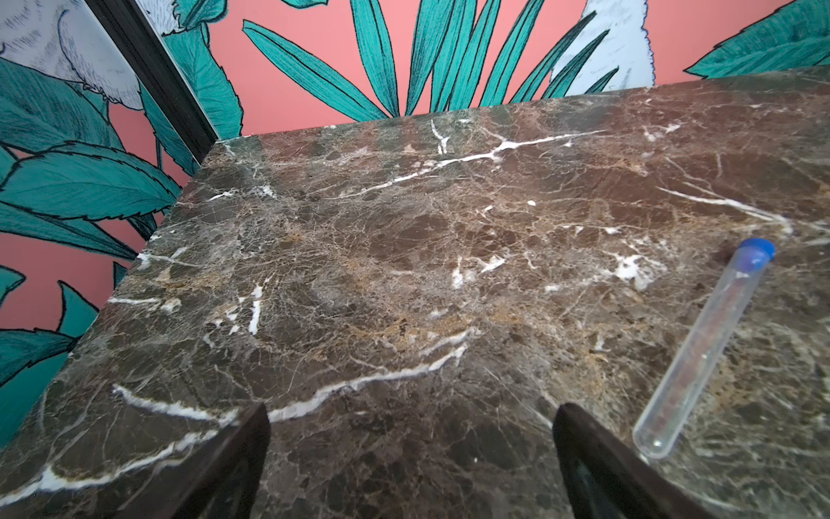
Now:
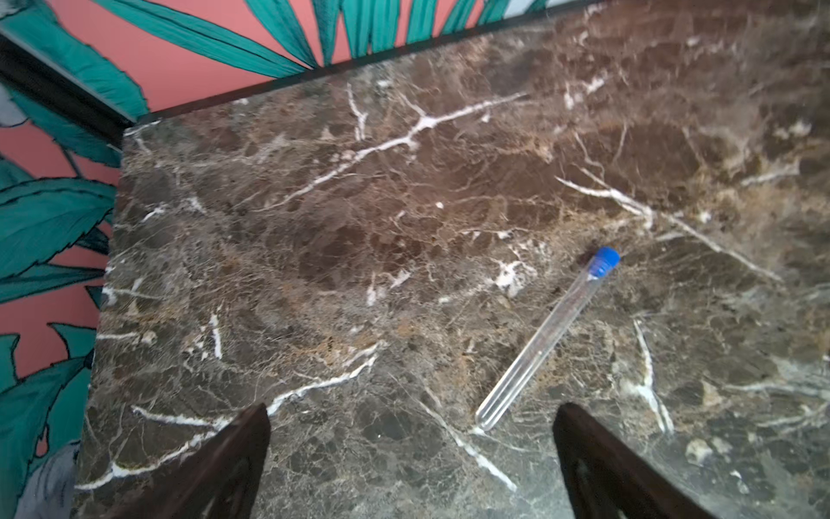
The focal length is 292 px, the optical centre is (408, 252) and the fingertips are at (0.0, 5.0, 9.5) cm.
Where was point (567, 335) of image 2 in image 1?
[735, 337]
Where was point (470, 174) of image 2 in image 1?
[560, 181]
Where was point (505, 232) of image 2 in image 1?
[614, 228]
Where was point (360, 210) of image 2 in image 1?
[443, 203]
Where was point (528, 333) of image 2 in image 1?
[678, 332]
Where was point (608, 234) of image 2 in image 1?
[741, 236]
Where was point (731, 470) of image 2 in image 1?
out of view
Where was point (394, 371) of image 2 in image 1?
[493, 367]
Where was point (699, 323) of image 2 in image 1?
out of view
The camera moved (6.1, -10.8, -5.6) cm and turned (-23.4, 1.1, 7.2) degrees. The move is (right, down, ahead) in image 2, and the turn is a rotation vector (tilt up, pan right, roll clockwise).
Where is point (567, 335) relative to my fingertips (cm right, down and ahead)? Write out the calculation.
Match in image 1: (735, 337)
Lens distortion: small
Corrected for the turn = (735, 337) rotated by (23.4, -1.1, -7.2) degrees = (722, 175)
Disparity in y = 175 - 335 = -160 px
Pixels from centre = 175 - 252 = -77 px
Depth = (focal length * move down - pixels from centre * move ahead) / disparity = (292 * (-10.8) - (-77) * (-5.6)) / (-160) = (-3153.6 - 431.2) / (-160) = -3584.8 / (-160) = 22.4 cm
Right of the camera ≈ 12.3 cm
Down from the camera ≈ 6.0 cm
From the fingertips = (right, down, depth) - fingertips = (12.3, 6.0, 22.4) - (0.0, 5.0, 9.5) = (12.3, 1.0, 12.9) cm
Between the fingers? no
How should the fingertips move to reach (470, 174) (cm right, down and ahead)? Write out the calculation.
Match in image 1: (560, 181)
Lens distortion: small
Corrected for the turn = (560, 181) rotated by (23.4, -1.1, -7.2) degrees = (567, 9)
Disparity in y = 9 - 174 = -165 px
Pixels from centre = 9 - 252 = -243 px
Depth = (focal length * move down - pixels from centre * move ahead) / disparity = (292 * (-10.8) - (-243) * (-5.6)) / (-165) = (-3153.6 - 1360.8) / (-165) = -4514.4 / (-165) = 27.4 cm
Right of the camera ≈ 5.8 cm
Down from the camera ≈ -6.8 cm
From the fingertips = (right, down, depth) - fingertips = (5.8, -6.8, 27.4) - (0.0, 5.0, 9.5) = (5.8, -11.8, 17.9) cm
Between the fingers? no
